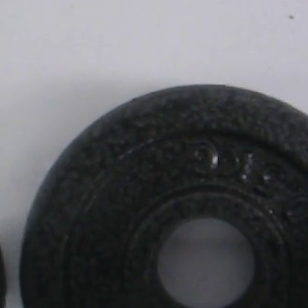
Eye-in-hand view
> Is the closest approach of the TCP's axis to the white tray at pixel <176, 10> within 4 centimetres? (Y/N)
N
